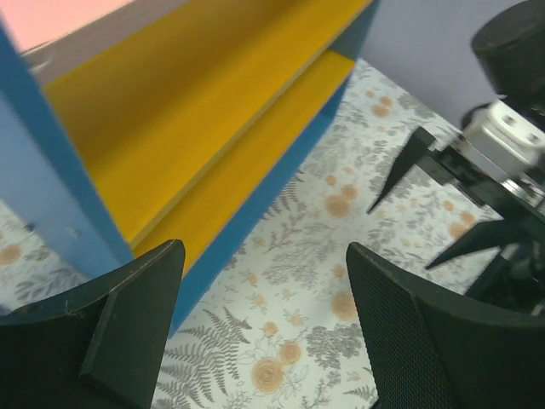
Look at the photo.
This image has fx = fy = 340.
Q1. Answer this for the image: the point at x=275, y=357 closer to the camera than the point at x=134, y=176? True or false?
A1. false

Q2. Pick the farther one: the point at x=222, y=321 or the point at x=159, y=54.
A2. point at x=222, y=321

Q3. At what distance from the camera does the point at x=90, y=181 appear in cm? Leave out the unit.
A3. 15.3

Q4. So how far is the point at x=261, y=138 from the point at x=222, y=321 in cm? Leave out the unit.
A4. 25.3

